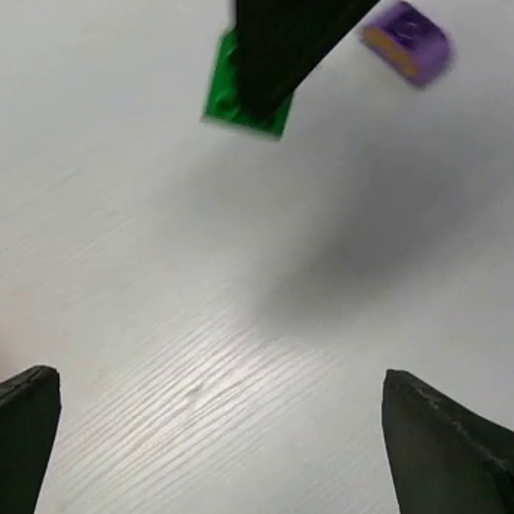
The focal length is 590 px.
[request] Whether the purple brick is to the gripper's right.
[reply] yep
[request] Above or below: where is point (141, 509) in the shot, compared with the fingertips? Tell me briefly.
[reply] In the shot, point (141, 509) is below the fingertips.
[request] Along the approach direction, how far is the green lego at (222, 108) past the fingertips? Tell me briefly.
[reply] 0.115 m forward.
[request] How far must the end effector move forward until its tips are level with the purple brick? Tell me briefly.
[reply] Estimated 0.319 m.
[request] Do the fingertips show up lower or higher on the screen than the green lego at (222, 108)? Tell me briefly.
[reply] The fingertips are lower in the shot.
